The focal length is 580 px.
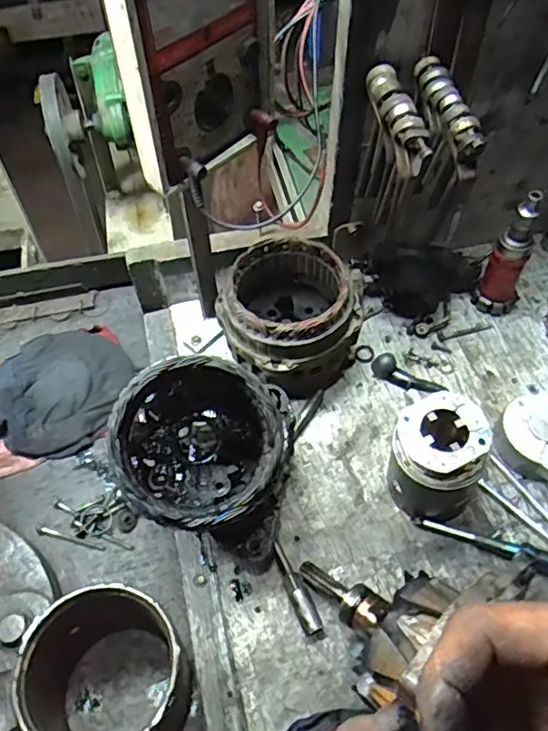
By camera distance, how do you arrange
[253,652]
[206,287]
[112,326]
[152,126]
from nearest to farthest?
[152,126] → [253,652] → [206,287] → [112,326]

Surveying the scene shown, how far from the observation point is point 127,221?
936 millimetres

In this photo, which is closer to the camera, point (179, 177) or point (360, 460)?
point (179, 177)

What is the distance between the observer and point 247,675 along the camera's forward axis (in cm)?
47.5

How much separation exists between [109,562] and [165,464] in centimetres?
13.4

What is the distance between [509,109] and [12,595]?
649mm

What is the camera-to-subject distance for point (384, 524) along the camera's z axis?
1.785ft

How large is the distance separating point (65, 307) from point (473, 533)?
21.09 inches

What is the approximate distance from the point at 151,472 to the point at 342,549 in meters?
0.186

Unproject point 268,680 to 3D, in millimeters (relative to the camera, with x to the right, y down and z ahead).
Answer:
(-5, 255, 472)

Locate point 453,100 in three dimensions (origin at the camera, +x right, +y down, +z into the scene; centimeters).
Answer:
(14.3, -21.2, 46.5)

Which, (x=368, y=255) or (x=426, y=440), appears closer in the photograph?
(x=426, y=440)

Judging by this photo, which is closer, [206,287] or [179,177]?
[179,177]

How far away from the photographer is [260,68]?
0.450 metres

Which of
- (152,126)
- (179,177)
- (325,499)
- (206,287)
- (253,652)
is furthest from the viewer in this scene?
(206,287)

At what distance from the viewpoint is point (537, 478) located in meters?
0.555

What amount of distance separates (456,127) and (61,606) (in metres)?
0.467

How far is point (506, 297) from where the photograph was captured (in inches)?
26.60

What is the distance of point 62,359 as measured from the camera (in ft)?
2.290

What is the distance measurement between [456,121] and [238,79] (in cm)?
17.4

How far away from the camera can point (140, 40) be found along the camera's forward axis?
1.143 feet

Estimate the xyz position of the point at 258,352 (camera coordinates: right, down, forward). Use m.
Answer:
(-0.015, -0.012, 0.545)

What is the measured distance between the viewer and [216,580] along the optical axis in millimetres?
519
